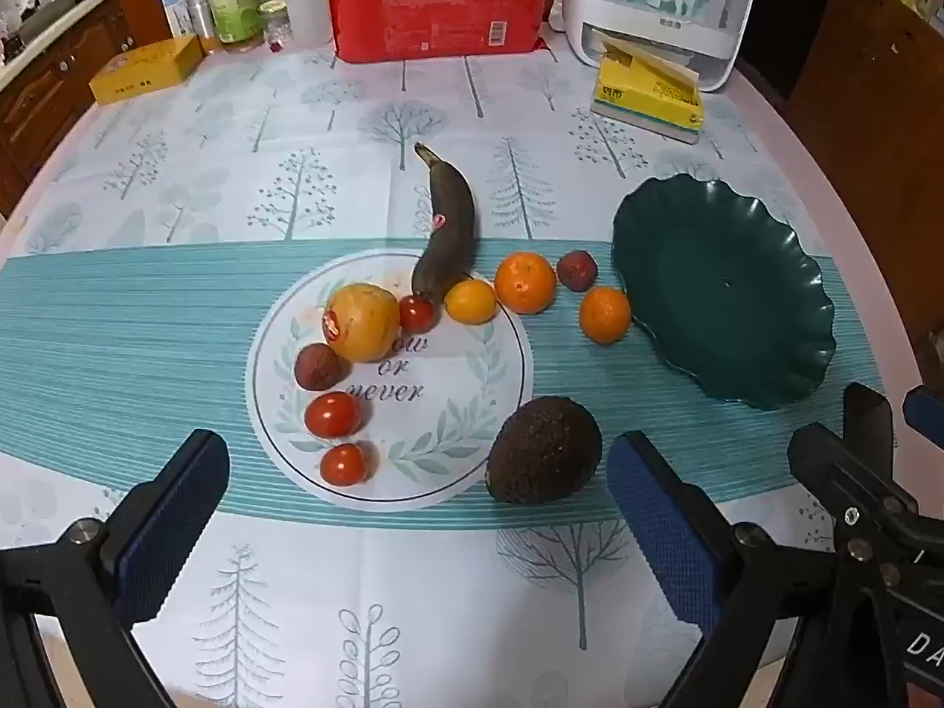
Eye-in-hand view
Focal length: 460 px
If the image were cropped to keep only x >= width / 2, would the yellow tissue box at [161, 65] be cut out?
yes
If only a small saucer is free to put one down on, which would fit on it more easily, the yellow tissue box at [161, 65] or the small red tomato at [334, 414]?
the small red tomato
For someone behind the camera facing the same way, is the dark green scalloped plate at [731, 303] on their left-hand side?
no
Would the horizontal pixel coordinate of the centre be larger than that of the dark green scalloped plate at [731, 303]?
no
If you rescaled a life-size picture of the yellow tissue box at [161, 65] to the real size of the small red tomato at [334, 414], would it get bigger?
no
